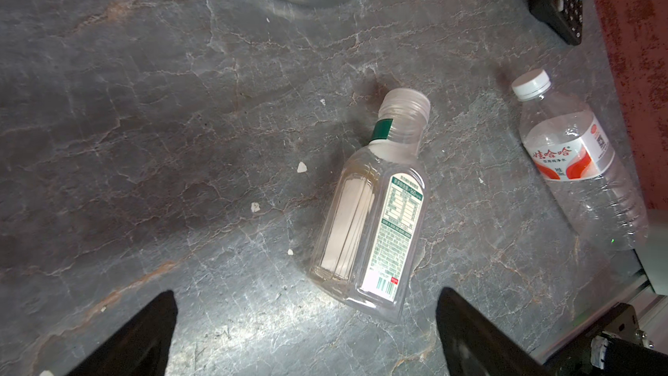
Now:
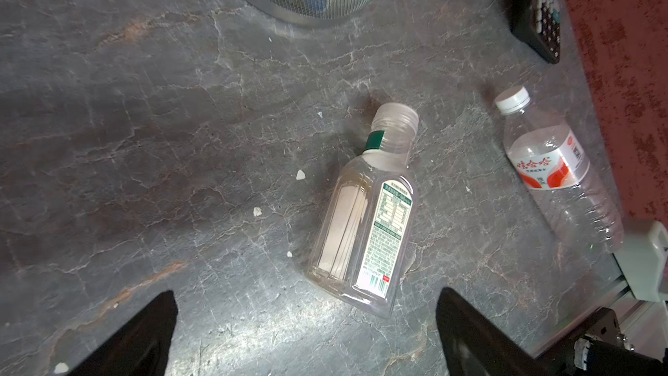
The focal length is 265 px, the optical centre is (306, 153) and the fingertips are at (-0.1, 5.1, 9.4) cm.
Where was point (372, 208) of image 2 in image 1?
[379, 203]
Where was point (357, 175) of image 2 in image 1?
[362, 167]
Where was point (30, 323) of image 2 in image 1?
[11, 329]
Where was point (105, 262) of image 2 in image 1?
[91, 263]
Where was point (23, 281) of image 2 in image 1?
[2, 285]
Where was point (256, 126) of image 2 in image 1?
[253, 115]
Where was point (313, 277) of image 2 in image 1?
[316, 276]
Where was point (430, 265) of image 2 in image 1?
[440, 261]
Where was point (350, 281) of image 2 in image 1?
[355, 281]
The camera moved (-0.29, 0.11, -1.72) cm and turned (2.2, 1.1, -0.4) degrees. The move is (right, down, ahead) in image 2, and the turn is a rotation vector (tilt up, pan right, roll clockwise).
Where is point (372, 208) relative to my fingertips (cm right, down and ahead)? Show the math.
In image 1: (379, 203)
Lens distortion: small
Corrected for the turn = (379, 203) rotated by (-2.2, -1.1, 0.4) degrees = (374, 214)
Shift in y = 214 - 208 = 6 px, too small to triangulate
Estimated depth ≈ 19.4 cm
Right of the camera ≈ 4.8 cm
Down from the camera ≈ 3.8 cm
Offset = (right, down, depth) - fingertips = (4.8, 3.8, 19.4) - (-0.1, 5.1, 9.4) = (4.9, -1.3, 10.0) cm
Would closing now pinch that exact spot? no
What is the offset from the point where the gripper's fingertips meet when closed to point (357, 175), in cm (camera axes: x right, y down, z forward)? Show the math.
In image 1: (362, 167)
Lens distortion: small
Corrected for the turn = (362, 167) rotated by (-2.2, -1.1, 0.4) degrees = (357, 178)
Shift in y = 178 - 175 = 3 px, too small to triangulate
Estimated depth ≈ 21.6 cm
Right of the camera ≈ 4.1 cm
Down from the camera ≈ 1.6 cm
Offset = (right, down, depth) - fingertips = (4.1, 1.6, 21.6) - (-0.1, 5.1, 9.4) = (4.2, -3.5, 12.2) cm
Would closing now pinch that exact spot? no
